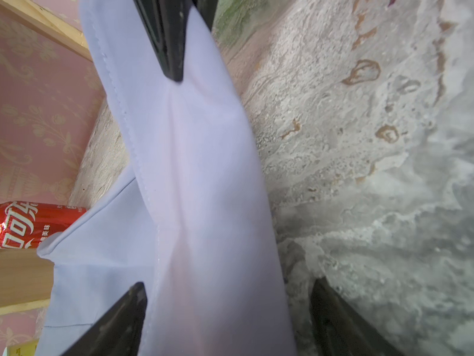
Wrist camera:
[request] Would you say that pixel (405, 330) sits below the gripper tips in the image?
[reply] Yes.
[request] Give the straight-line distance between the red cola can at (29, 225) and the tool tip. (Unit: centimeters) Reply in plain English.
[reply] 34.3 centimeters in a straight line.
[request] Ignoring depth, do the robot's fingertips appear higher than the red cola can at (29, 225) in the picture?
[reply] No.
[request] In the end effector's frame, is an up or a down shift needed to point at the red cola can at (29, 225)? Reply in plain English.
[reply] The gripper should go down.
